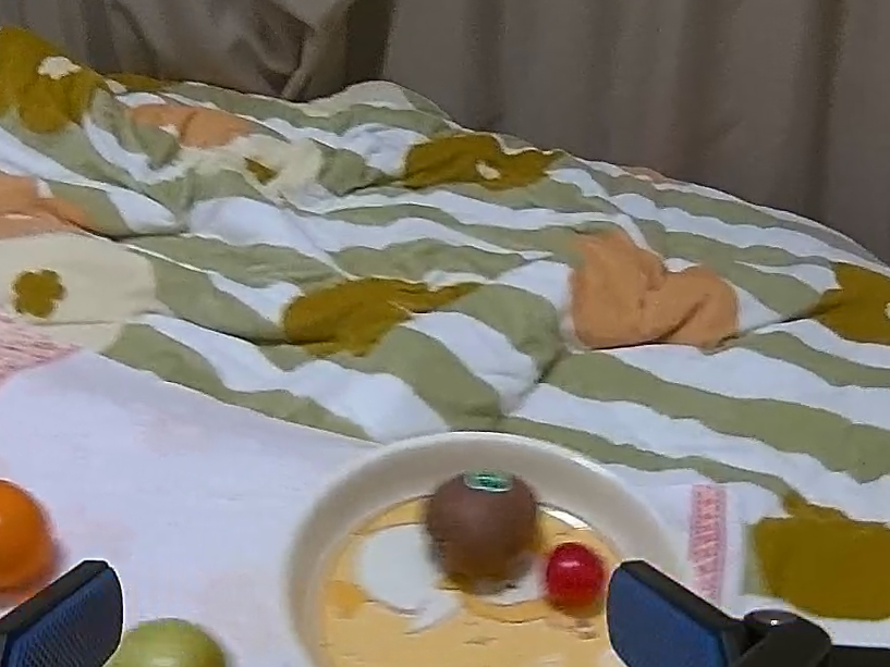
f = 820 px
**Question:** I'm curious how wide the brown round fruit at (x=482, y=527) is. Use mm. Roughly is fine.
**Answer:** about 56 mm

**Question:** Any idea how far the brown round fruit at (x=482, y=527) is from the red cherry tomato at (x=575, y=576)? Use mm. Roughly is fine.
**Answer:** about 51 mm

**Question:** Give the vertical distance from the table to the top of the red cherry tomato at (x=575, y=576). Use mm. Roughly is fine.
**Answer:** about 29 mm

